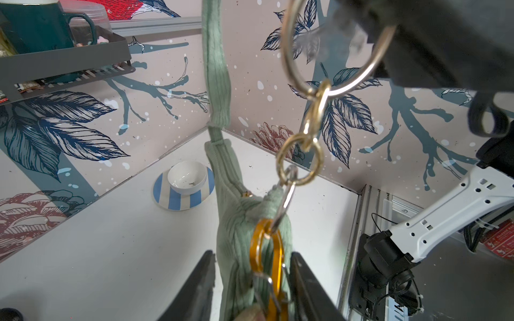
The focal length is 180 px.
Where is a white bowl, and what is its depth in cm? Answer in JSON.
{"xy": [188, 173], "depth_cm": 62.0}
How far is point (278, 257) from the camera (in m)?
0.09
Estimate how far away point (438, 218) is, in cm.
33.0
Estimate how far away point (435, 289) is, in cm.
44.7
